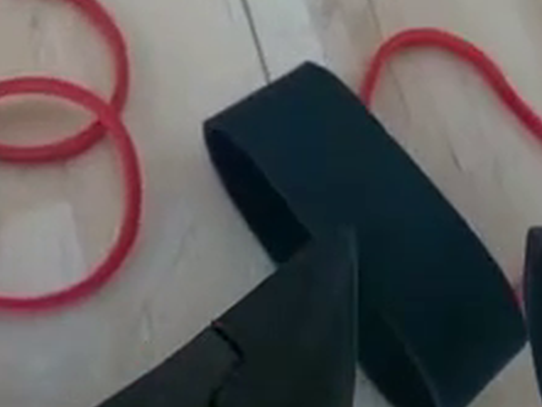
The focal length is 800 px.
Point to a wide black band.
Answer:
(361, 234)

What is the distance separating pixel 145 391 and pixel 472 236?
0.203ft

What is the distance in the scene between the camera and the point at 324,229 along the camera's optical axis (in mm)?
110

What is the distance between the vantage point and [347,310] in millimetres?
89

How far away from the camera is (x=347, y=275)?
0.091 metres

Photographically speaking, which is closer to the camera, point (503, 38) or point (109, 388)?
point (109, 388)

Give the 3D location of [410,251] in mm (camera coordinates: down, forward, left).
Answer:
(7, 111, -20)

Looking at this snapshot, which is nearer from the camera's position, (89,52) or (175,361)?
(175,361)

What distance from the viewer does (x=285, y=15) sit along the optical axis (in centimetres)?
13.5

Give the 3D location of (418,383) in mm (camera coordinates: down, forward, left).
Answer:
(25, 111, -21)

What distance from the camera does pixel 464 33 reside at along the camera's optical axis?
0.145 metres

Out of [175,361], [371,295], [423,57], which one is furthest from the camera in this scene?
[423,57]

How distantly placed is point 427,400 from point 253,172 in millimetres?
40

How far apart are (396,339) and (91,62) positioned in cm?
6.1

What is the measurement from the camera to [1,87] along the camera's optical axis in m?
0.117

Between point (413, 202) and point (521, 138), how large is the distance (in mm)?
42

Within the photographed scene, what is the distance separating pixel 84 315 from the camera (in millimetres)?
115

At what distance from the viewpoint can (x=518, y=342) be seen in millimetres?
116
